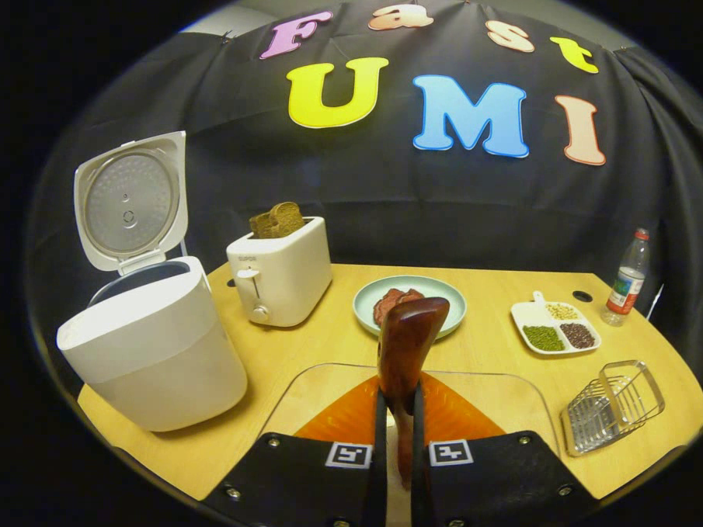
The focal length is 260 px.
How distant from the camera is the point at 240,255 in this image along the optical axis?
36.4 centimetres

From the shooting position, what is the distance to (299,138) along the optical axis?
27.03 inches

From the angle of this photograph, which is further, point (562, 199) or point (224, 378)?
point (562, 199)

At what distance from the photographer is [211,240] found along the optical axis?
2.967ft

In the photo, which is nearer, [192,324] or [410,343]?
[410,343]

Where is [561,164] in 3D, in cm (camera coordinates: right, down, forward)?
(60.8, -35.7, 49.4)

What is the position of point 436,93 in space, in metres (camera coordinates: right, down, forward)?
(0.217, -0.576, 0.541)

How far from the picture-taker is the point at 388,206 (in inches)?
28.29

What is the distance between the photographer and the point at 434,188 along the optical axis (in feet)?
2.169

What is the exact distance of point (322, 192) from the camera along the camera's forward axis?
746 millimetres

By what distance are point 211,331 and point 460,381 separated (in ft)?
0.981

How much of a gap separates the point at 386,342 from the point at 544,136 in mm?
818

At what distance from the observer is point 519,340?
321 millimetres

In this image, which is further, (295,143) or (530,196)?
(295,143)

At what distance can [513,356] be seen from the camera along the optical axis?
290mm

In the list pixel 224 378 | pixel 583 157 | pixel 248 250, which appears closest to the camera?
pixel 224 378

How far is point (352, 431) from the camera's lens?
0.078m

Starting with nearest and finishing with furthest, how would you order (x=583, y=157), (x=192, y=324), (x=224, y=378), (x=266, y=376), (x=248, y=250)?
(x=192, y=324) < (x=224, y=378) < (x=266, y=376) < (x=248, y=250) < (x=583, y=157)

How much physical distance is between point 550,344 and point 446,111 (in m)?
0.712

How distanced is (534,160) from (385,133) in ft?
1.481

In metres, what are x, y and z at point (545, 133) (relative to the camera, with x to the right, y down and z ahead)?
(0.551, -0.463, 0.476)

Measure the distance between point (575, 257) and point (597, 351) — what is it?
52.1 centimetres

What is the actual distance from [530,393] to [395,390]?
26.3cm
